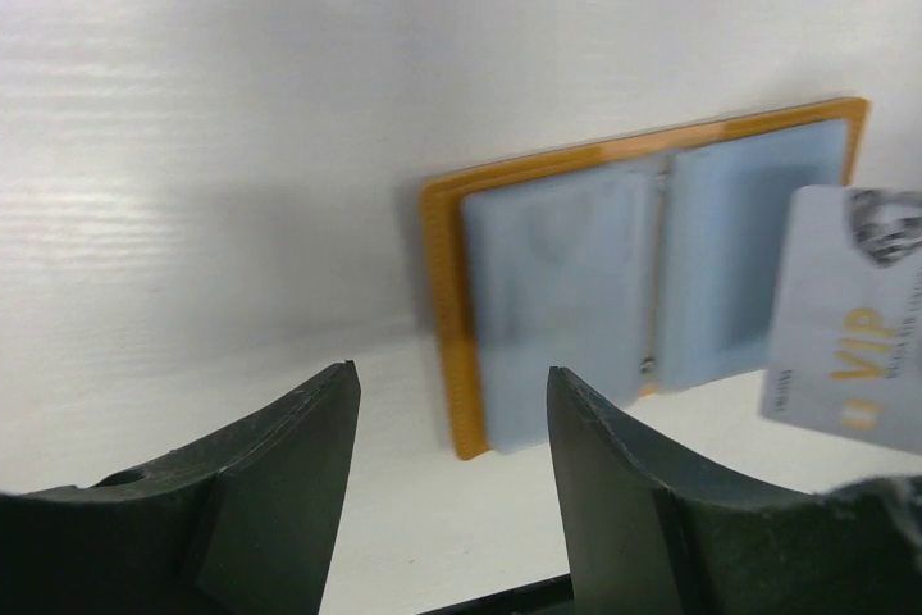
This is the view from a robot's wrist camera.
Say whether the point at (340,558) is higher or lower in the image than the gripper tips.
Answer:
lower
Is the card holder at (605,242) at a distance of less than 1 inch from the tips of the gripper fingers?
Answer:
no
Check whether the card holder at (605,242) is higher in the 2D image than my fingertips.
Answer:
yes
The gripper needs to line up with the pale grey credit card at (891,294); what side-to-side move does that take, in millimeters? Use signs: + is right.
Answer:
117
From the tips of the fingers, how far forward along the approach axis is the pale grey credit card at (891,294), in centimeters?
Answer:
1.7
